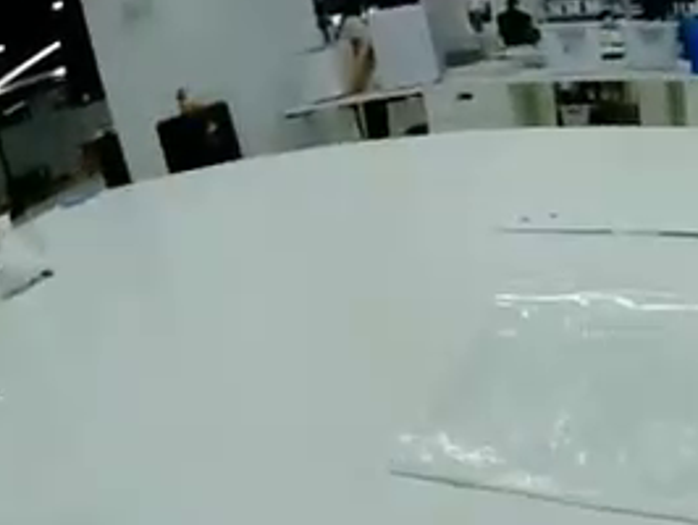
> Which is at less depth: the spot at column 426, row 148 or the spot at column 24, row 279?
Should be the spot at column 24, row 279.
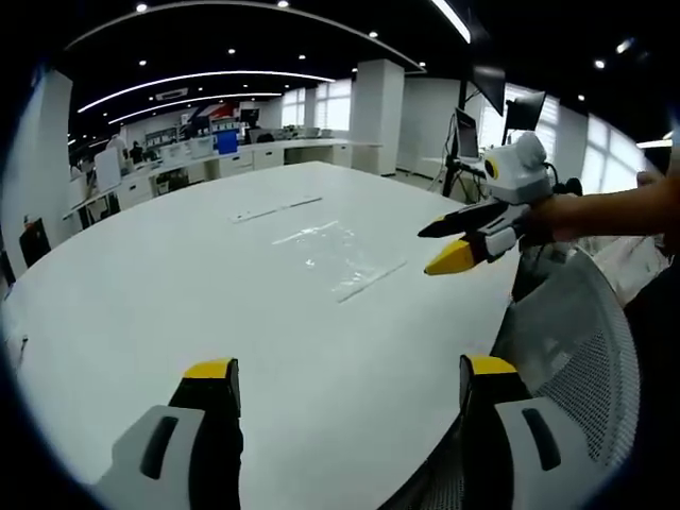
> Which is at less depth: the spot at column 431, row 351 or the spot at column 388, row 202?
Should be the spot at column 431, row 351.
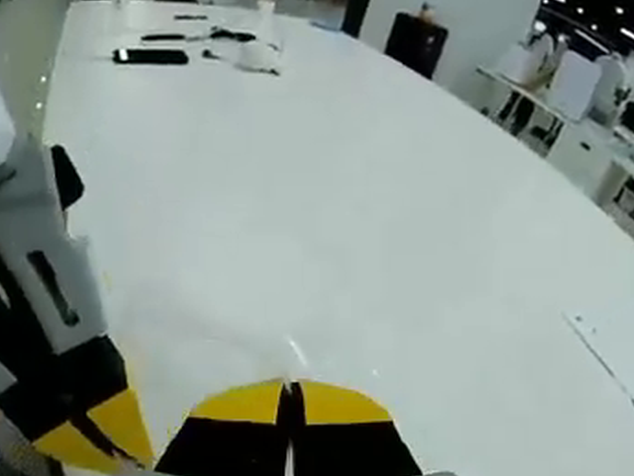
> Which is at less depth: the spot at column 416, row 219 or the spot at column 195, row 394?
Should be the spot at column 195, row 394.
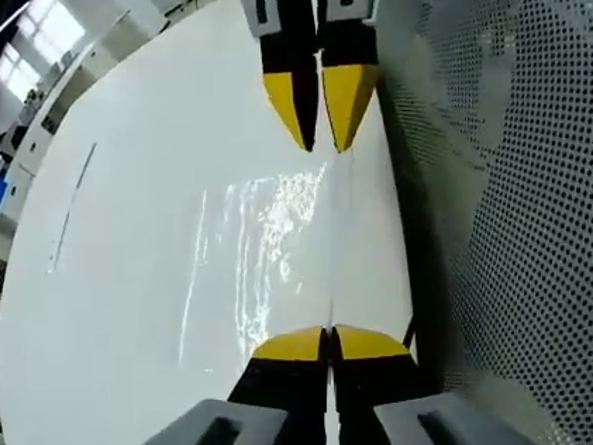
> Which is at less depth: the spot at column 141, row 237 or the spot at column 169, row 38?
Should be the spot at column 141, row 237.
